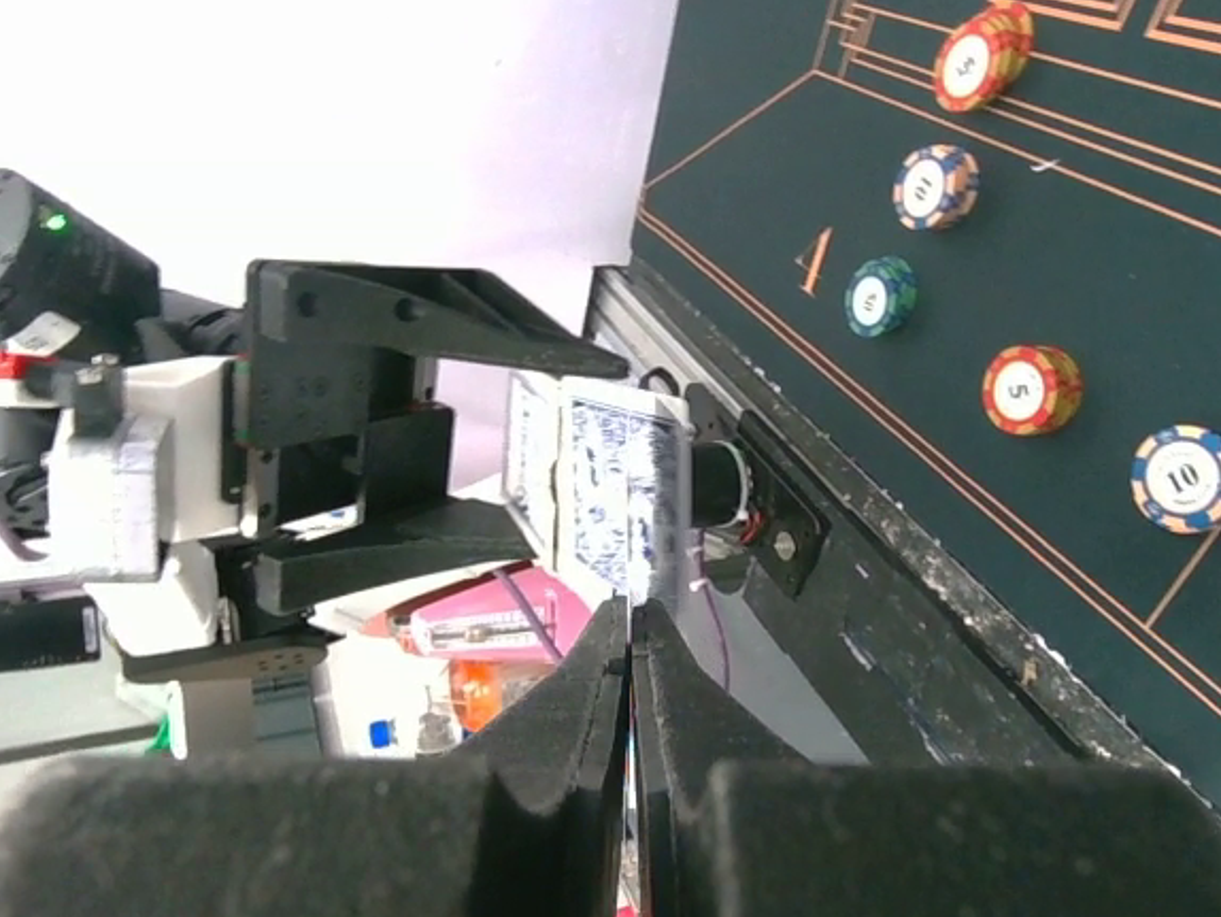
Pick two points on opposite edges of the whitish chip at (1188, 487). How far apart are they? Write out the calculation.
True span ≈ 4.3 cm
Edge pixels: (1188, 424), (1188, 535)
Apparent span = 535 - 424 = 111 px
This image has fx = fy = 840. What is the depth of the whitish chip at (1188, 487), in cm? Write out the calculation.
Distance = focal length × true span / apparent span = 840 × 4.3 / 111 = 32.5 cm
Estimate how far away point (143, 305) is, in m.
0.30
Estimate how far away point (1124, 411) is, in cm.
35.8
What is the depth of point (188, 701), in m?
0.90
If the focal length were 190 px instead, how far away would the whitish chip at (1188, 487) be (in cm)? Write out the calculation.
Distance = focal length × true span / apparent span = 190 × 4.3 / 111 = 7.4 cm
